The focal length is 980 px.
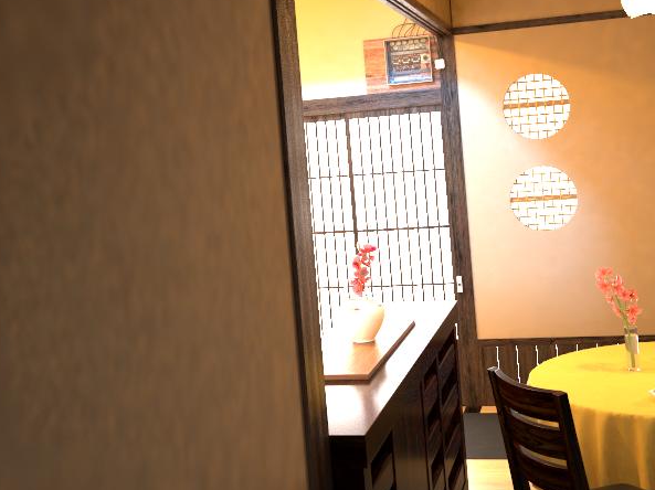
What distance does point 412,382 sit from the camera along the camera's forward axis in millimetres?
3573

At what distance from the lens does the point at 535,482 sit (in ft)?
11.1

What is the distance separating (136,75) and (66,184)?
33cm

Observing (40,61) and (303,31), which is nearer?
(40,61)

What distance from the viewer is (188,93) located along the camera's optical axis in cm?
197

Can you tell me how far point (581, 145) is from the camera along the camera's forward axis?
6211 mm

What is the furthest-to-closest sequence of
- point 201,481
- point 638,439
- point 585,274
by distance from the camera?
point 585,274 > point 638,439 > point 201,481

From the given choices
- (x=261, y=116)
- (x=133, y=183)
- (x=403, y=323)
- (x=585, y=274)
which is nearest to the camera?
(x=133, y=183)

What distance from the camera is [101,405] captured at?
1.57 meters

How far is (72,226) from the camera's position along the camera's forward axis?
59.1 inches

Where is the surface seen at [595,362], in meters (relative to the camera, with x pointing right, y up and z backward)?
(1.23, -0.54, -4.59)

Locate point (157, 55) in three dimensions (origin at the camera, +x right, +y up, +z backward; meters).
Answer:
(-0.32, 0.36, -1.83)

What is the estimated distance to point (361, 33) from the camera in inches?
255

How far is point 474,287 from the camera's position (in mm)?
6489

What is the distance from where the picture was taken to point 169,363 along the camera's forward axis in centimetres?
183

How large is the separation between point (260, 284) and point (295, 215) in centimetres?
32

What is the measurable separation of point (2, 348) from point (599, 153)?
5374 millimetres

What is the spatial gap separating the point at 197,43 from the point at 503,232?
15.1ft

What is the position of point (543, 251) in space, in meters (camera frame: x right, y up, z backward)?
(1.39, -0.04, -6.35)

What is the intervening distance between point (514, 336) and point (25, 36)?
541 cm

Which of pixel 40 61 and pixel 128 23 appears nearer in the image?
pixel 40 61

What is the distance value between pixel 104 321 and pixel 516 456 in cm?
227
